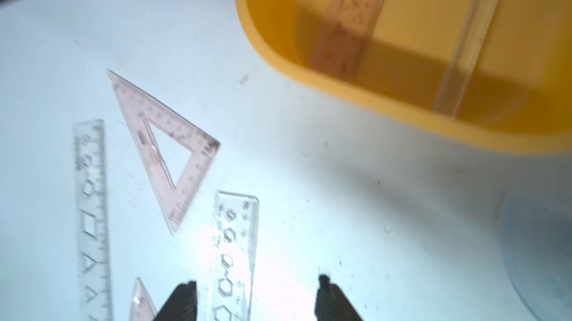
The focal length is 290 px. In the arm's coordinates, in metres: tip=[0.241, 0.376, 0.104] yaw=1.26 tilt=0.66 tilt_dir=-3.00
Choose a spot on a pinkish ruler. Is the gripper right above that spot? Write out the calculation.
Pinkish ruler: pixel (146, 112)
Going straight down, the gripper lands at: (300, 238)
Error right in the image ≈ -0.118 m
Error up in the image ≈ 0.080 m
Image right, in the arm's axes = (cos(yaw), sin(yaw)) = (cos(1.26), sin(1.26)) = (0.306, 0.952)
Image up, in the arm's axes = (-sin(yaw), cos(yaw)) = (-0.952, 0.306)
Move = error right · image right + error up · image up = -0.118 · (0.306, 0.952) + 0.080 · (-0.952, 0.306) = (-0.112, -0.088) m
New position = tip + move = (0.241, 0.376) + (-0.112, -0.088) = (0.129, 0.288) m
Length of the move = √((-0.112)² + (-0.088)²) = 0.142 m
Lined up (within 0.02 m)? 0.142 ≥ 0.02, so no
